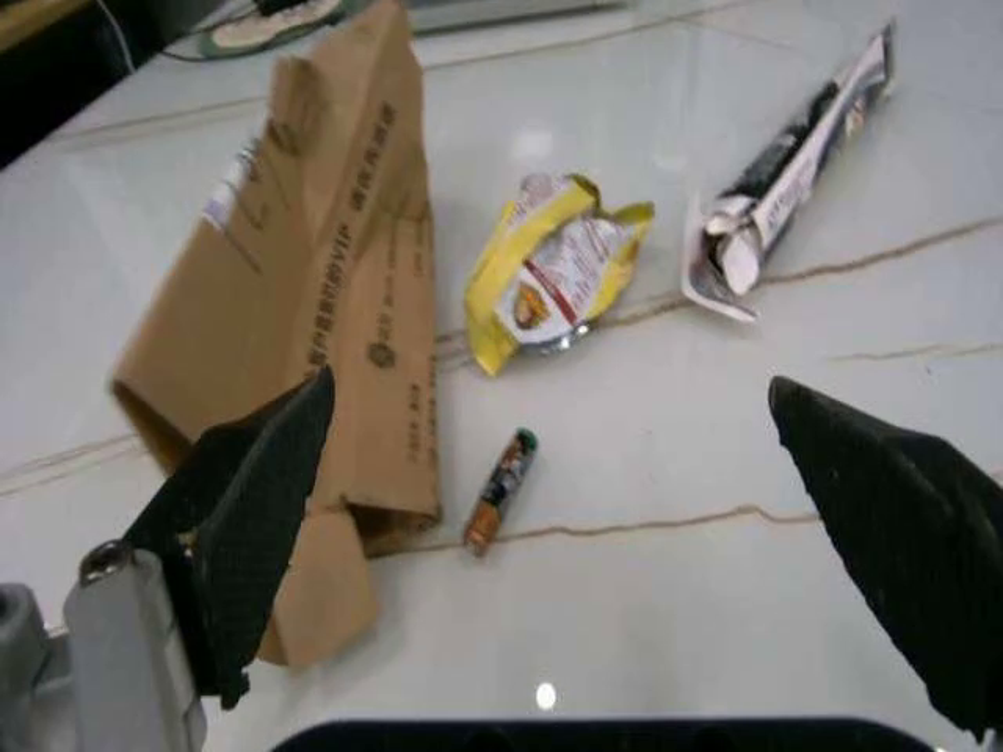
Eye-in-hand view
Is the width of the yellow wrapper above 3 centimeters? Reply YES or NO.
Answer:
YES
Depth estimate for the yellow wrapper, please.
Answer:
Measured from the camera, the yellow wrapper is 22.8 centimeters away.
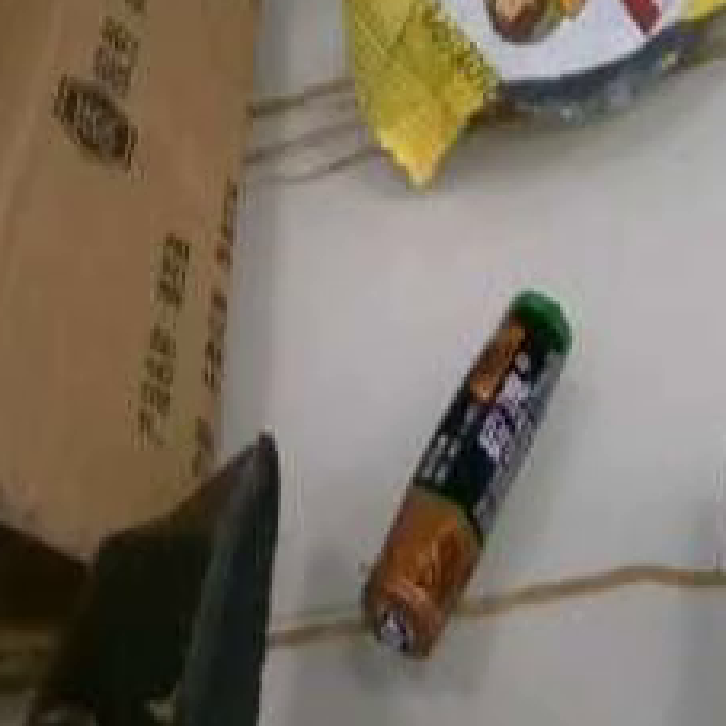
Depth estimate for the small battery, please.
Answer:
Measured from the camera, the small battery is 13.0 centimeters away.
